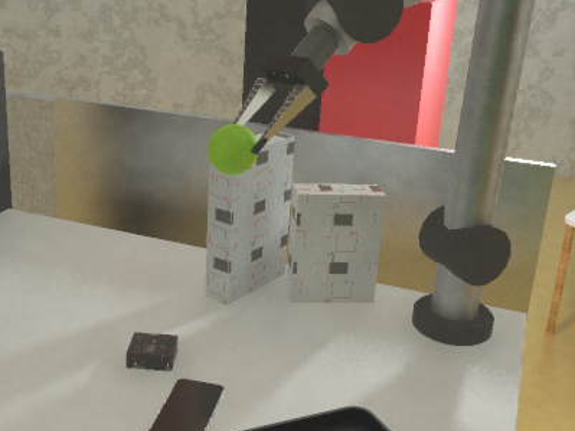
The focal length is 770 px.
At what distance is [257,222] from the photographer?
145.8 centimetres

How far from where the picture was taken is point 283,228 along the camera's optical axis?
1.541 m

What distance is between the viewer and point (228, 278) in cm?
142.6

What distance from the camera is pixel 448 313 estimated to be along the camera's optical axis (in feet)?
4.537

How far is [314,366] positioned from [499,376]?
0.978ft

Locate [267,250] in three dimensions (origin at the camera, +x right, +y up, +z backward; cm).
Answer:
(-4.0, -6.7, -151.2)

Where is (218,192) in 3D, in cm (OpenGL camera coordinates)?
(-12.5, 4.1, -138.5)

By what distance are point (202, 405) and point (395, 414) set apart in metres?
0.286

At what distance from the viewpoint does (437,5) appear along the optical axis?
7.081 ft

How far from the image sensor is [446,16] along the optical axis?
7.825ft

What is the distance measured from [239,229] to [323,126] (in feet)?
3.015

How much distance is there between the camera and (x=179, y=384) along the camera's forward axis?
1.178 m

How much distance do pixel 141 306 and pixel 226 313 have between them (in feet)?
0.519

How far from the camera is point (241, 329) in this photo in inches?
53.81

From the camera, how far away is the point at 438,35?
2.297 meters

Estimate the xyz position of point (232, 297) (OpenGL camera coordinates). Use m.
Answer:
(-0.103, -0.154, -1.454)
